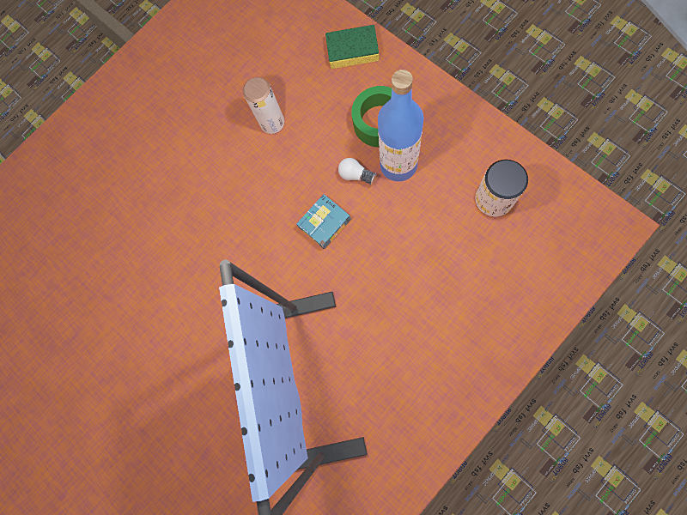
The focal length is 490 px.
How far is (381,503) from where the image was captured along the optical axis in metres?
0.860

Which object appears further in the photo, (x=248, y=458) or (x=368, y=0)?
(x=368, y=0)

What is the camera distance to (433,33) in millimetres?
2096

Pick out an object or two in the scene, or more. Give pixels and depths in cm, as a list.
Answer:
- can (264,105): 92.5 cm
- box (324,221): 95.4 cm
- bottle (400,130): 79.1 cm
- sponge (352,46): 103.0 cm

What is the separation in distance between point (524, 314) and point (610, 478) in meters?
1.140

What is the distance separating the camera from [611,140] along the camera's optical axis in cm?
191.9

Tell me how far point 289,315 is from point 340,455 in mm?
268

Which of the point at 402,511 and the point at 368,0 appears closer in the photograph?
the point at 402,511

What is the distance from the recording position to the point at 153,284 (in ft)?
3.243

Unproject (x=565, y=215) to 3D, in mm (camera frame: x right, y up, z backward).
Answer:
(426, 80, -941)

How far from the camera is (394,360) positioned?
0.911 meters

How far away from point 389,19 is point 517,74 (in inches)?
23.55

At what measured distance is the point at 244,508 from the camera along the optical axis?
87.9cm

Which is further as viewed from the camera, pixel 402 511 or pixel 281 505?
pixel 402 511

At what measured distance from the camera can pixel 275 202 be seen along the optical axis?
1003mm

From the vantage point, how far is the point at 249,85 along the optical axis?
3.004ft

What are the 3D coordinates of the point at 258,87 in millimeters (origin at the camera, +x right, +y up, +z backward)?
(-159, 317, -913)

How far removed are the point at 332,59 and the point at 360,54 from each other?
2.30 inches
